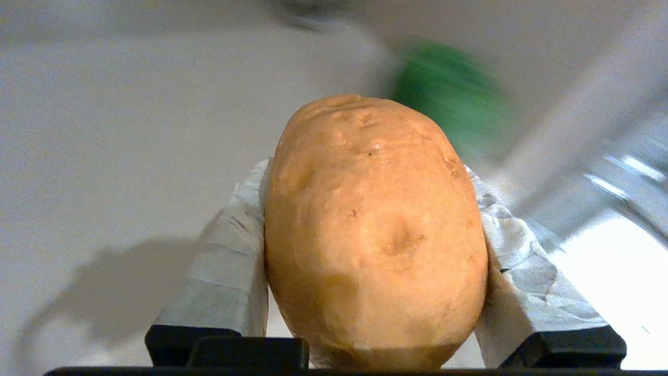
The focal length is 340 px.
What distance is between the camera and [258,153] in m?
0.27

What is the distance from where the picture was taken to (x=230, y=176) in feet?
0.82
